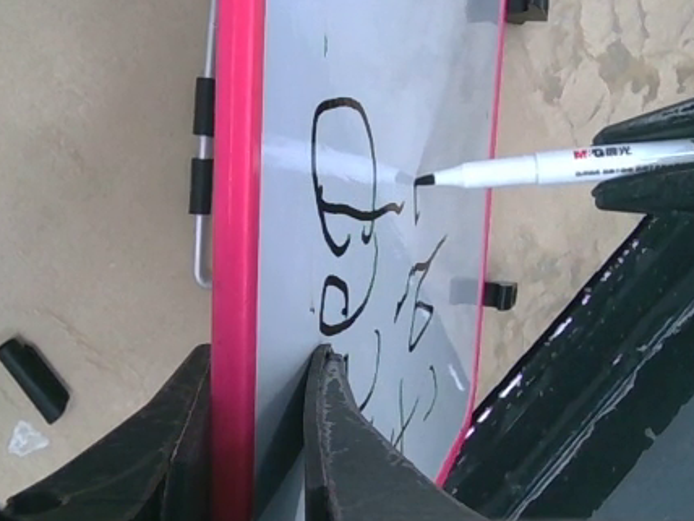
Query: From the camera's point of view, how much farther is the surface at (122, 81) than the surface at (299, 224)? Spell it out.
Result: Seventeen centimetres.
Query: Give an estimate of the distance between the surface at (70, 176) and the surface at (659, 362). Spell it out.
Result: Thirty-seven centimetres.
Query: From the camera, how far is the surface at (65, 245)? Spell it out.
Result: Thirty centimetres.
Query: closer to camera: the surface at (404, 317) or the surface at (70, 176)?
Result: The surface at (404, 317).
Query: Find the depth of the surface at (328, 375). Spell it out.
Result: Thirteen centimetres.
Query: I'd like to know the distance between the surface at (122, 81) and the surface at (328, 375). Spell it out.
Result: Twenty-two centimetres.
